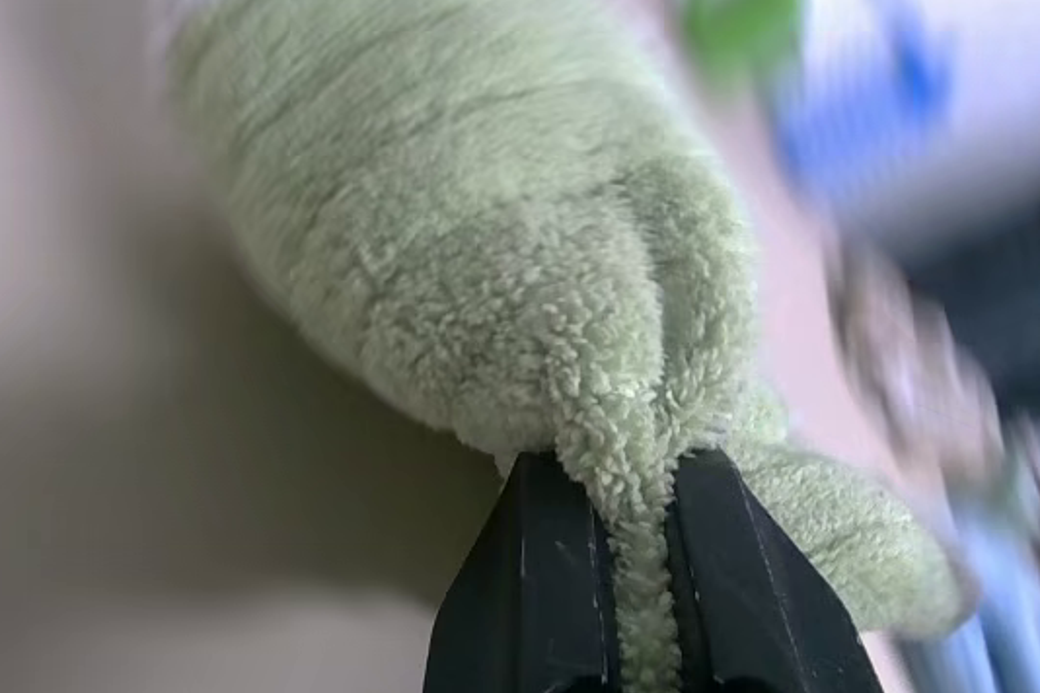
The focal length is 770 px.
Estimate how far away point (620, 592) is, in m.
0.07
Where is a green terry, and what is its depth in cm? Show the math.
Location: (483, 217)
Endpoints: (399, 410), (730, 189)
Size in the image = √((730 − 399)² + (410 − 189)²) = 398 px
Physical size ≈ 4.8 cm
Distance = focal length × physical size ÷ size in the image = 770 × 4.8 ÷ 398 = 9.3 cm
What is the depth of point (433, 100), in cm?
9.2
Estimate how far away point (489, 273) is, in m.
0.08
